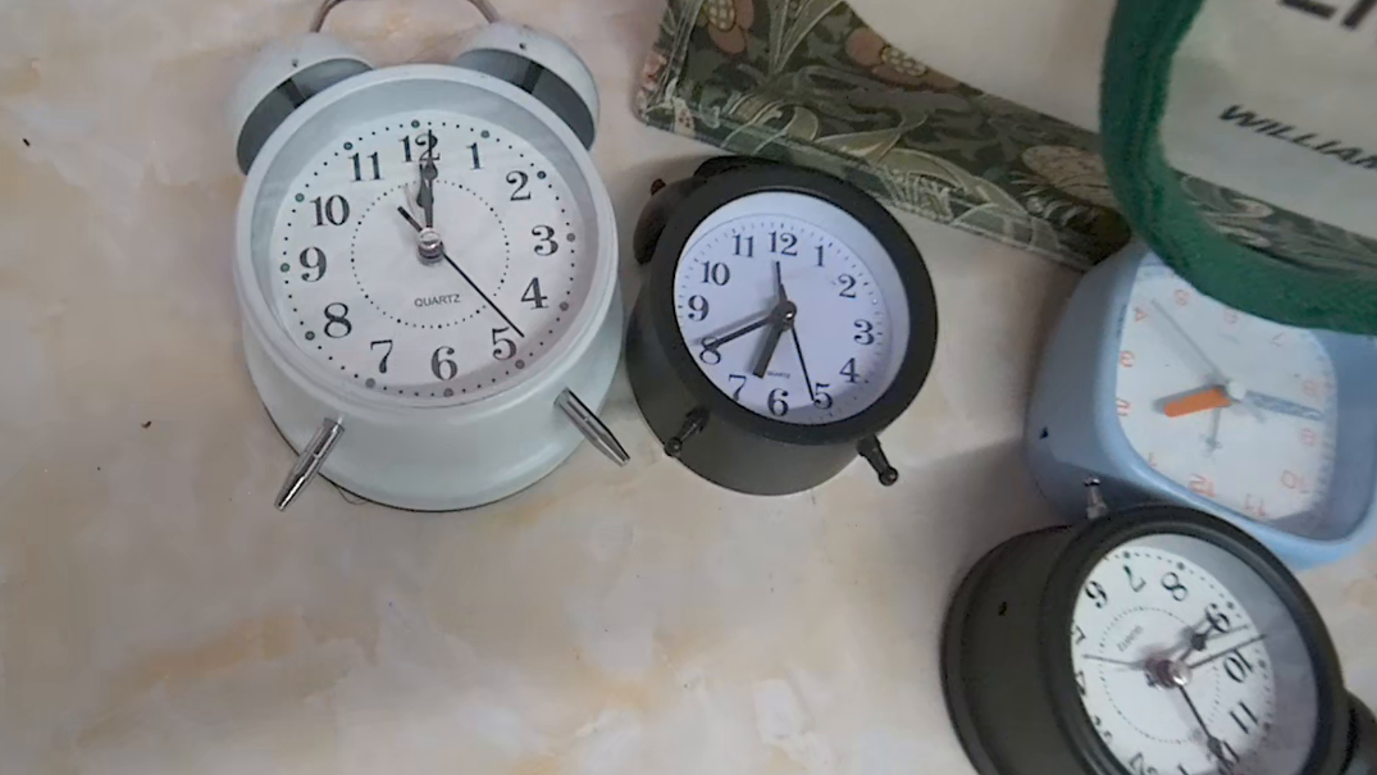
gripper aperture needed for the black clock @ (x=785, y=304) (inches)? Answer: 3.5 inches.
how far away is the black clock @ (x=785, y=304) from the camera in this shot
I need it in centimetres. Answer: 25.5 centimetres.
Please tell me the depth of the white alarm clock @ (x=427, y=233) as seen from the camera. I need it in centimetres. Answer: 23.1 centimetres.
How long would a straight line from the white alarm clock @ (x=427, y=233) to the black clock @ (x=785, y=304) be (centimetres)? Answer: 10.6 centimetres.
